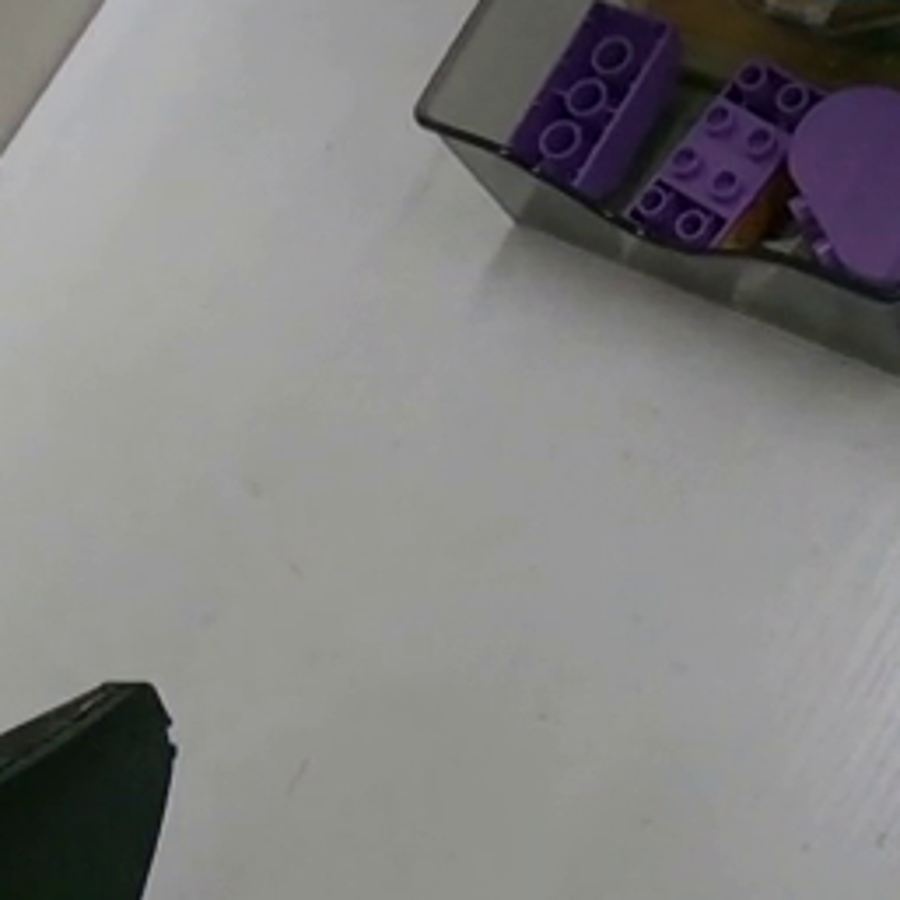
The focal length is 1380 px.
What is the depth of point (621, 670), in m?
0.39
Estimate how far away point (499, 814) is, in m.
0.39
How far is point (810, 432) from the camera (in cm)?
39.2
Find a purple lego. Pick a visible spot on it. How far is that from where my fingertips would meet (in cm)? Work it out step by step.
Where the fingertips would meet: pixel (562, 712), depth ~ 14.9 cm
Purple lego: pixel (593, 113), depth ~ 41.7 cm
Ahead = object depth - fingertip depth = 41.7 - 14.9 = 26.8 cm
Right of the fingertips ~ -0.1 cm
Down from the fingertips ~ -15.3 cm
Total distance = sqrt(ahead**2 + right**2 + down**2) = sqrt(26.8**2 + (-0.1)**2 + (-15.3)**2) = 30.9 cm
